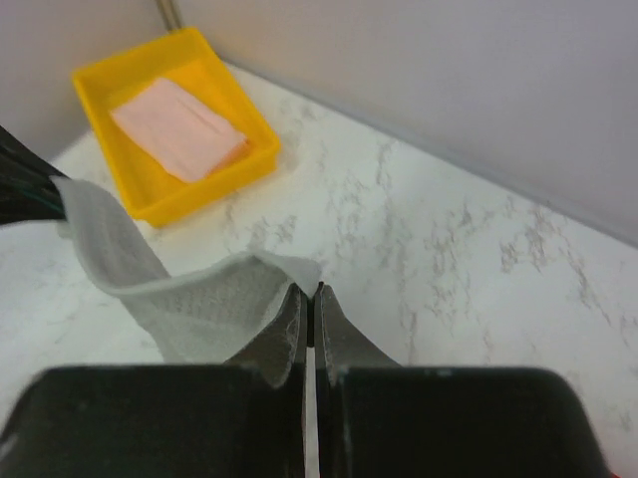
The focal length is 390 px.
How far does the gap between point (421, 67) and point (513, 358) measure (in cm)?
41.4

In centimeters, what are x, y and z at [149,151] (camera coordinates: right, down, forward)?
(-28.6, -15.0, 66.1)

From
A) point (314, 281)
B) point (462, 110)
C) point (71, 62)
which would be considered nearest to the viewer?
point (314, 281)

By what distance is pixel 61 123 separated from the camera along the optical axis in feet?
2.393

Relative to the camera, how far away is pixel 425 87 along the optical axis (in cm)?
57.3

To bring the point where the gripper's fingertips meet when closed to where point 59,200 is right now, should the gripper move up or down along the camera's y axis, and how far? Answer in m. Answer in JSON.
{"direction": "up", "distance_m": 0.041}

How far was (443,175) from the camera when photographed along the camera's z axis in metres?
0.628

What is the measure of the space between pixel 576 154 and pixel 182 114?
622 mm

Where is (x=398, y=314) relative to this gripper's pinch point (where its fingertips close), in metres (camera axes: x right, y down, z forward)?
(0.111, 0.079, 0.375)

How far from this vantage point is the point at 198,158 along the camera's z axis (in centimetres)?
63.6

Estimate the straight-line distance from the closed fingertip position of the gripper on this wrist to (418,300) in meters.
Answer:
0.412

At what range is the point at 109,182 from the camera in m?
0.654

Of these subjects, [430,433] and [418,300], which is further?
[418,300]

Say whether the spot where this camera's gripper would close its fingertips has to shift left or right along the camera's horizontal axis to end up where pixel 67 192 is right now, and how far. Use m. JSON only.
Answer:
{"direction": "left", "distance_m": 0.122}

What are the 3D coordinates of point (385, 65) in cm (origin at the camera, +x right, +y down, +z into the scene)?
(10.3, -26.3, 58.4)

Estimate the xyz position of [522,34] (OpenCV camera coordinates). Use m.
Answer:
(0.236, -0.236, 0.442)

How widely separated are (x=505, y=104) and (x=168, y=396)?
588 millimetres

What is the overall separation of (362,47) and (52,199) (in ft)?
1.698

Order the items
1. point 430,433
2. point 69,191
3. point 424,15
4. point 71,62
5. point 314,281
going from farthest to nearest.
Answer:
point 71,62, point 424,15, point 69,191, point 314,281, point 430,433

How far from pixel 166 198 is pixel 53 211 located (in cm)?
37.7

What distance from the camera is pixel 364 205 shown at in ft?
1.994

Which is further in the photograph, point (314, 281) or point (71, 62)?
point (71, 62)

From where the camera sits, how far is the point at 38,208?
0.610 ft

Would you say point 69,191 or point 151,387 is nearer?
point 151,387

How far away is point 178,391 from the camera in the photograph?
0.033m

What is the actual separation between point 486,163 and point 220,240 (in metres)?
0.432

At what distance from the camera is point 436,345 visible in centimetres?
50.2
